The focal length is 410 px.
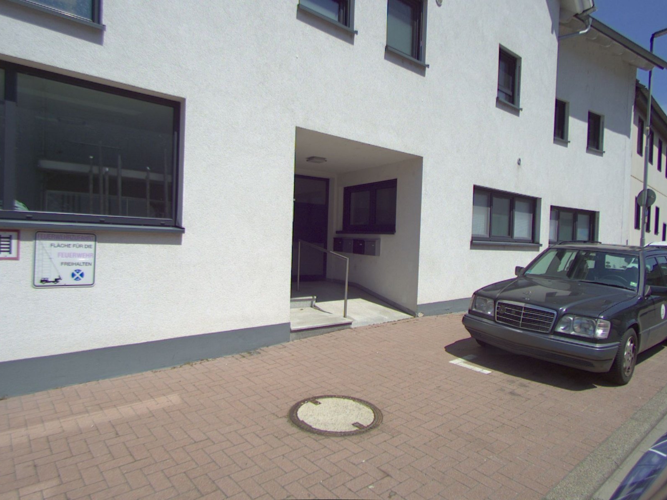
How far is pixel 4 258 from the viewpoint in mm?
3548

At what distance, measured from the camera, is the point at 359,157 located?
7.41m

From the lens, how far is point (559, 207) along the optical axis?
11.9m

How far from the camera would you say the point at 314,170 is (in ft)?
29.7

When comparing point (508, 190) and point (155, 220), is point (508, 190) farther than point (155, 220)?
Yes

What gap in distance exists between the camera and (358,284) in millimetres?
8620

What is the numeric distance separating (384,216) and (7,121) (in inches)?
242

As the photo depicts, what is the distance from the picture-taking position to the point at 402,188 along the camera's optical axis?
7498 millimetres

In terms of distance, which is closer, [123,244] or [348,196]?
[123,244]

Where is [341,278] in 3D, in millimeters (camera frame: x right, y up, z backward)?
(183, -611, -9210)

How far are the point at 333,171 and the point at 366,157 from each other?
1.80m

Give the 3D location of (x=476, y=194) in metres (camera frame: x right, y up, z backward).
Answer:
(2.92, 1.09, -8.45)

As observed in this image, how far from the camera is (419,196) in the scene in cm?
715

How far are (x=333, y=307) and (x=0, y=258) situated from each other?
4528mm

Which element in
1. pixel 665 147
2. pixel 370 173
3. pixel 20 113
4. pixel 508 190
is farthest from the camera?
pixel 665 147

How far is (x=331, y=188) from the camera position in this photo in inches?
372

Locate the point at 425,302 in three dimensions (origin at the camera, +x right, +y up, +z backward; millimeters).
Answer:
(1596, -887, -7243)

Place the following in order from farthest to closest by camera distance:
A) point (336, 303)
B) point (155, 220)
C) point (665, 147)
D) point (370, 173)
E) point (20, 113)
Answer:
point (665, 147) → point (370, 173) → point (336, 303) → point (155, 220) → point (20, 113)

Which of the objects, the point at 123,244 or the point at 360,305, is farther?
the point at 360,305

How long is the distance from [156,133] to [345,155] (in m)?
3.59

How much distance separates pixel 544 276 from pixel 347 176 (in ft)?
15.3

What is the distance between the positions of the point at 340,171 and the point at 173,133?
16.4 feet

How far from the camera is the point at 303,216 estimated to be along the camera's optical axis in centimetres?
917
